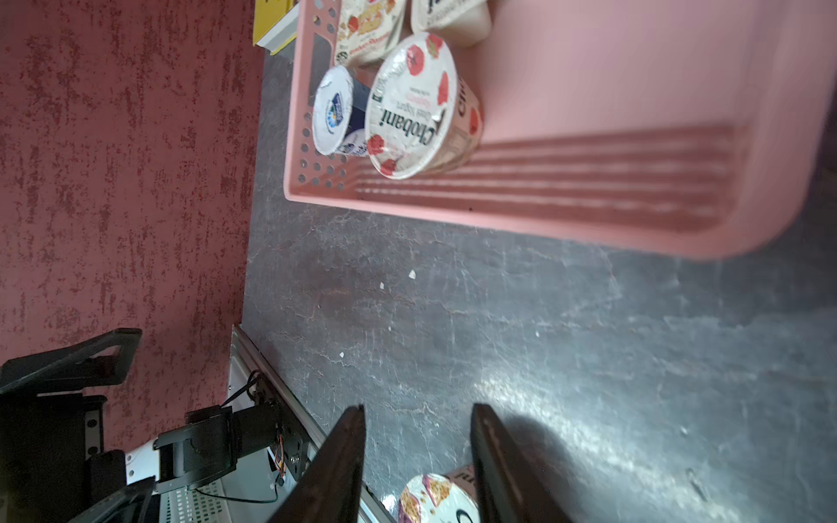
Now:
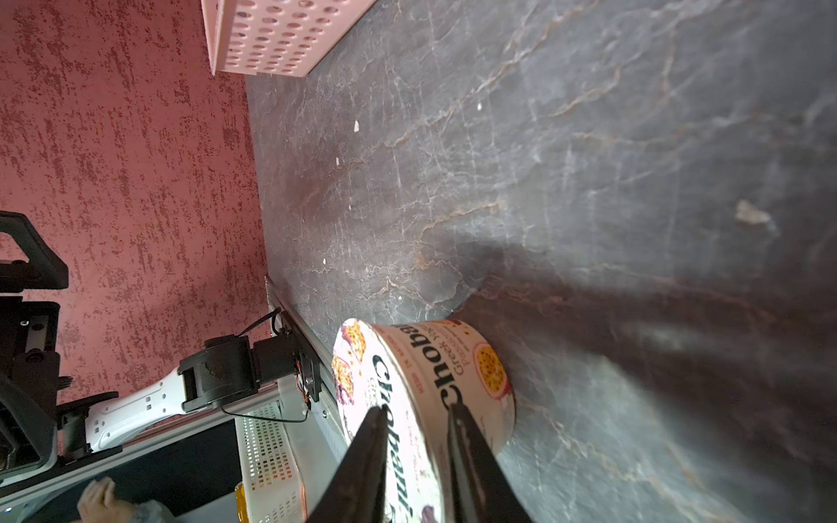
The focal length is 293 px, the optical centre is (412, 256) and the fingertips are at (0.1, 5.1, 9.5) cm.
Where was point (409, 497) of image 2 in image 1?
out of view
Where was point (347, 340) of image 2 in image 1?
[426, 485]
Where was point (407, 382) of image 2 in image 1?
out of view
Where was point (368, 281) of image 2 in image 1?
[400, 396]
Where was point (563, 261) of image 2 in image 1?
[588, 458]
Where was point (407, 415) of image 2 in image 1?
out of view
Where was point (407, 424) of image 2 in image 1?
out of view
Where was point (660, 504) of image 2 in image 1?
out of view
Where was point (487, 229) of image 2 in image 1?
[533, 413]
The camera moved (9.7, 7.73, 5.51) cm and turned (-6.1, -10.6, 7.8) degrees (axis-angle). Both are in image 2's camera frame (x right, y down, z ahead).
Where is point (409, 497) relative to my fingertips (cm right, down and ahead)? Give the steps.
Match in image 1: out of view, so can't triangulate
Estimated depth: about 11.0 cm
Right of the camera: about -0.1 cm
Down from the camera: about 8.5 cm
Offset = (right, down, depth) - fingertips = (-0.1, 8.5, 11.0) - (0.1, 5.1, 9.5) = (-0.2, 3.4, 1.5) cm
If I closed now, would that point be between the fingertips? no
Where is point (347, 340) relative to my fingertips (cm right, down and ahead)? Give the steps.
Match in image 1: (426, 485)
Lens distortion: small
With the camera's turn undone = (426, 485) rotated by (6.1, 10.6, -7.8) degrees = (506, 438)
Shift in x = 506 - 347 = 159 px
Pixels from centre = 506 - 412 = 94 px
Depth = (focal length * move right - pixels from centre * move ahead) / shift = (293 * 9.7 - 94 * 5.51) / 159 = (2842.1 - 517.94) / 159 = 2324.16 / 159 = 14.6 cm
Right of the camera: about -3.2 cm
Down from the camera: about 3.9 cm
Offset = (right, down, depth) - fingertips = (-3.2, 3.9, 14.6) - (0.1, 5.1, 9.5) = (-3.3, -1.2, 5.1) cm
If I closed now, would that point be between the fingertips? no
